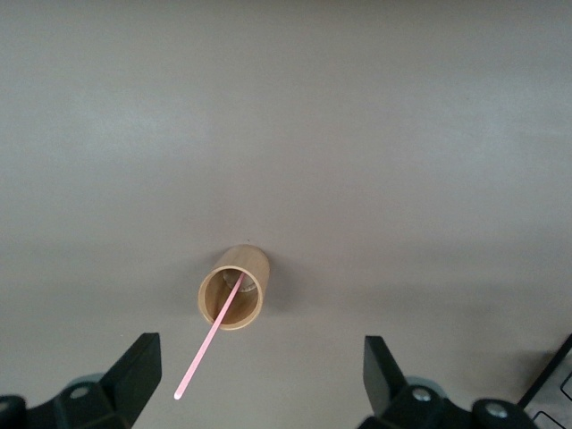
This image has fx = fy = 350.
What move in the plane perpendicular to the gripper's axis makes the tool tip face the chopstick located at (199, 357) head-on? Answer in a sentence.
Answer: Aligning the claw with the chopstick located at (199, 357) in the gripper frame takes 3.4 in to the left and 4.8 in down.
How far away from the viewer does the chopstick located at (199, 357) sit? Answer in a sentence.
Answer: The chopstick located at (199, 357) has a depth from the camera of 15.1 in.
